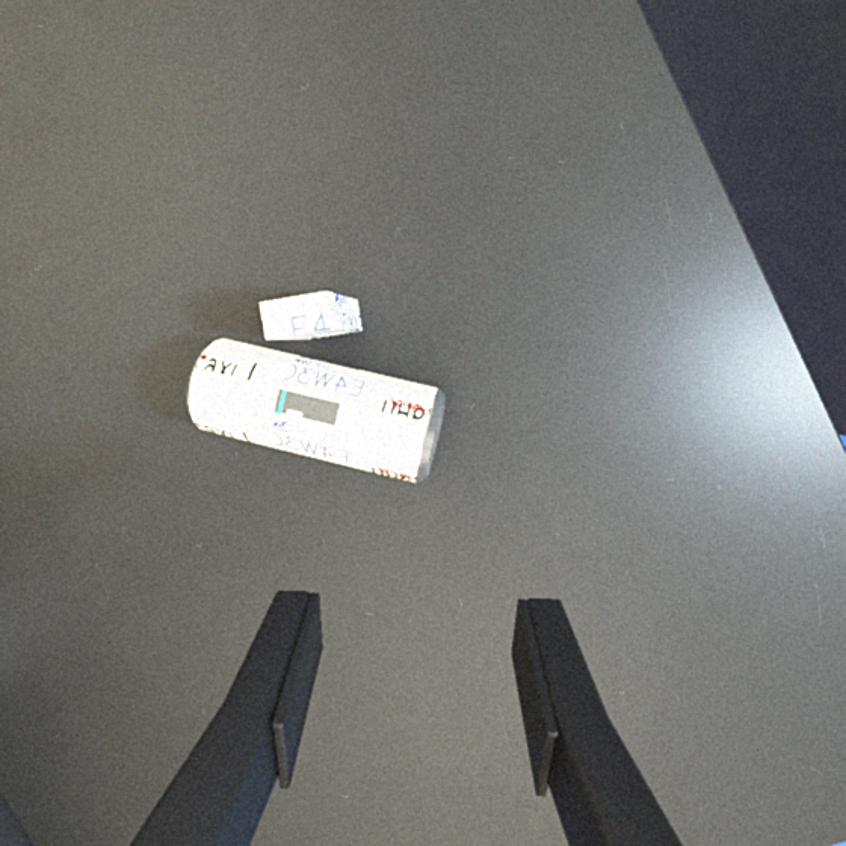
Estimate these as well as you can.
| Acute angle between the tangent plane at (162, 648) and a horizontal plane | 0° |
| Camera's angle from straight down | 11° |
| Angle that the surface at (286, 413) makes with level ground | 1° |
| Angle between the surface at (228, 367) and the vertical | 55° |
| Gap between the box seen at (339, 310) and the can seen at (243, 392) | 8 mm |
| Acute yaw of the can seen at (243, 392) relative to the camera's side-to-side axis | 12° |
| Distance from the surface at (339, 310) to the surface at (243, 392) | 65 mm |
